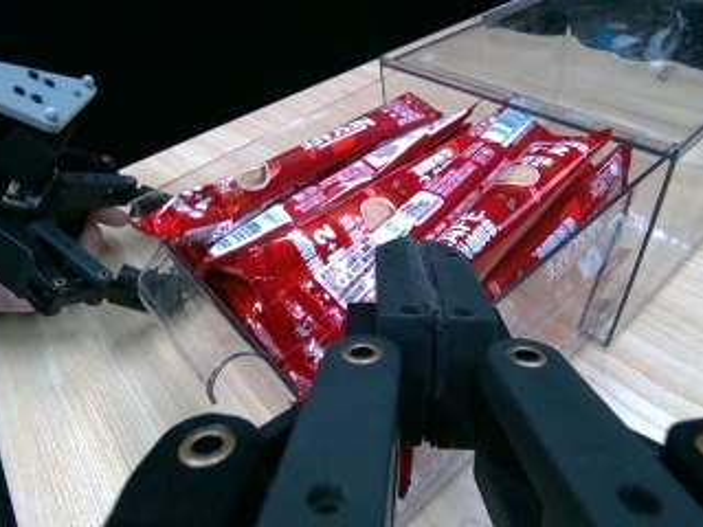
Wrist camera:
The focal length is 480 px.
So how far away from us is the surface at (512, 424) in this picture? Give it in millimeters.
about 62mm
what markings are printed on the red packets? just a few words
white lettering and barcodes
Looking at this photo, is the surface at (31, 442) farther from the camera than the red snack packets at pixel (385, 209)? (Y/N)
Y
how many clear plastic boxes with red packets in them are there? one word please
one
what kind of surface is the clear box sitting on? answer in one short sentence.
it's sitting on a light wooden table.
